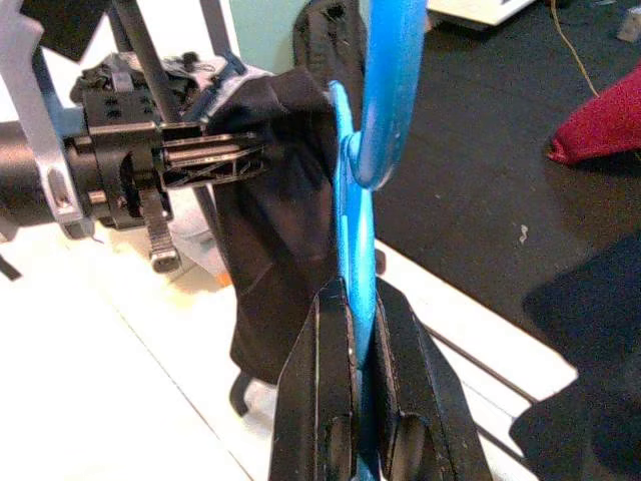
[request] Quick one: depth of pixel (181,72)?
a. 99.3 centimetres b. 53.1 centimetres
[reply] a
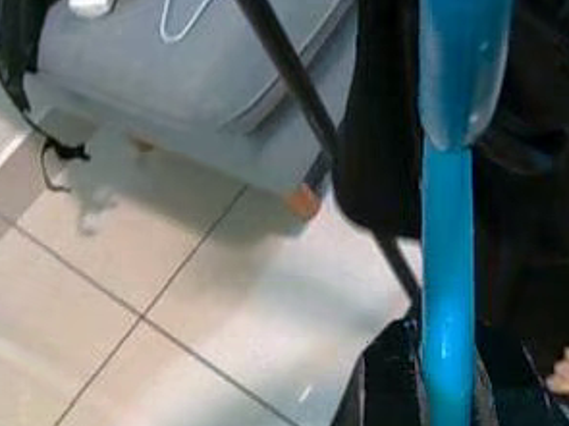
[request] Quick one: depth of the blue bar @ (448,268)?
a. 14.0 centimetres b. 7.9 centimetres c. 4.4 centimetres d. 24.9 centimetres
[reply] b
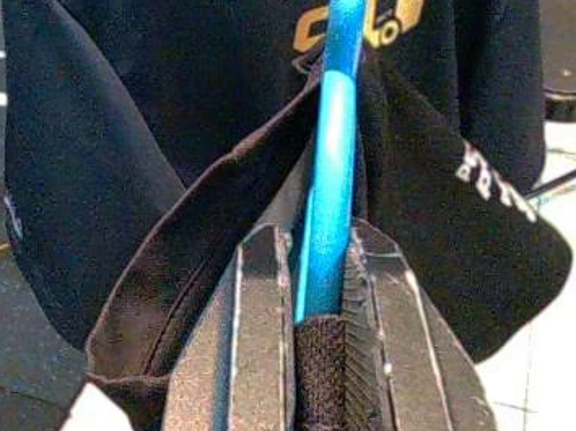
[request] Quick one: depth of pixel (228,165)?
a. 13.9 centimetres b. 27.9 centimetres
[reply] a
